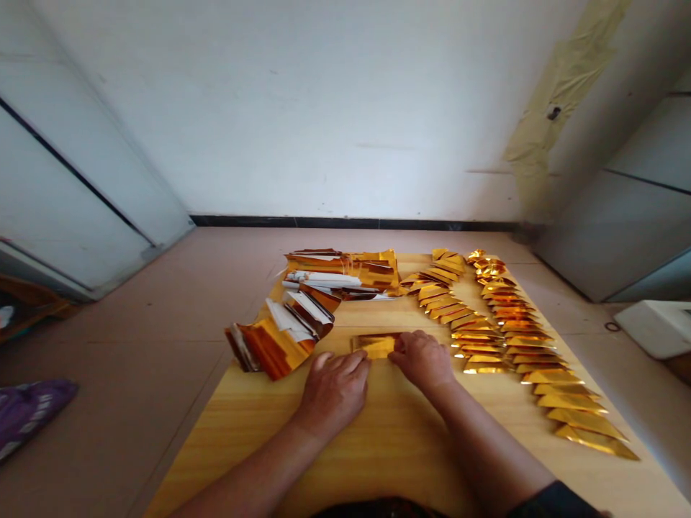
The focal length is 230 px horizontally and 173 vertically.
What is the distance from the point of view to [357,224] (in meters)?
1.729

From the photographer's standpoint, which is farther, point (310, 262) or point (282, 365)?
point (310, 262)

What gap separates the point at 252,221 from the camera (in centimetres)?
177.4

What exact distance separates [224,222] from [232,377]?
1.721 metres

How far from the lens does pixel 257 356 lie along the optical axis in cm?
37.9

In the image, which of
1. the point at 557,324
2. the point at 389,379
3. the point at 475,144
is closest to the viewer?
the point at 389,379

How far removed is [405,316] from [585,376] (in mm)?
323

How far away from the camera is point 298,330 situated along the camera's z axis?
0.391 meters

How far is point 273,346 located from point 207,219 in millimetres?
1762

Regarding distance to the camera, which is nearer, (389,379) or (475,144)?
(389,379)

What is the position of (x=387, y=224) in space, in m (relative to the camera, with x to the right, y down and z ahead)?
(0.334, -0.358, 1.700)

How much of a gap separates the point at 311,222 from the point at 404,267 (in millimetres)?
1280

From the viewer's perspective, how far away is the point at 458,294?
488mm

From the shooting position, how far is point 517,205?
1.442 metres

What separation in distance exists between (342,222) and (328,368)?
150.4cm

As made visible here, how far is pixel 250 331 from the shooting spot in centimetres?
42.4

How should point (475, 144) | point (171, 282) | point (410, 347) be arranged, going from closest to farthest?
point (410, 347), point (475, 144), point (171, 282)

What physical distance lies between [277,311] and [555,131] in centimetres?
166.3

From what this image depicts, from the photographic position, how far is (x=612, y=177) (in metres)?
0.818

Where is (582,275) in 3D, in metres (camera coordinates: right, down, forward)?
(1.283, 0.124, 1.017)

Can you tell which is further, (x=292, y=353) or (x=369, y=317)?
(x=369, y=317)

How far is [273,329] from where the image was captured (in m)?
0.434

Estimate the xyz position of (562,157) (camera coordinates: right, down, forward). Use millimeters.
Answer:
(1205, -753, 1046)
